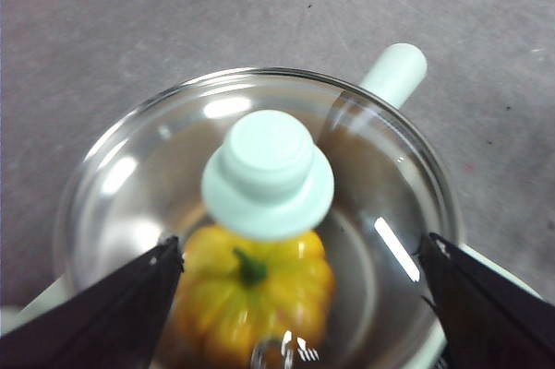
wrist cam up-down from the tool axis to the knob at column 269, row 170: Up 1.6 cm
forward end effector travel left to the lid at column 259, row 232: 2.4 cm
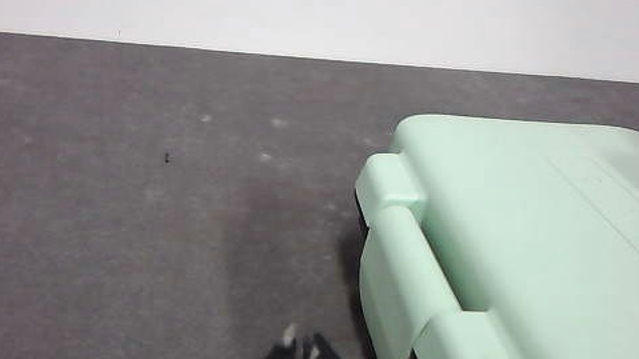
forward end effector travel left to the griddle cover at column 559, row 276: 9.5 cm
